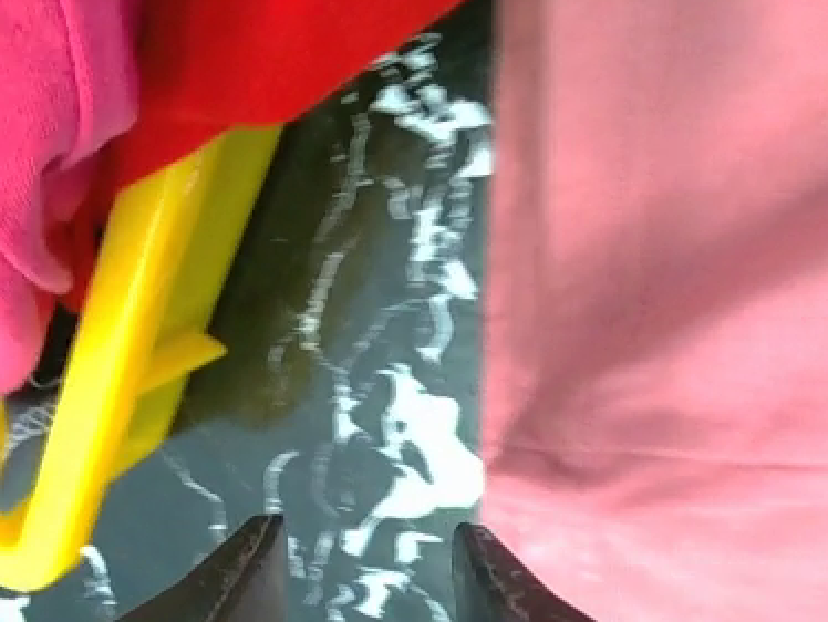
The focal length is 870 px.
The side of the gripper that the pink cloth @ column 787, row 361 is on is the right.
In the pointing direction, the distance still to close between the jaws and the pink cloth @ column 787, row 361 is 45 millimetres.
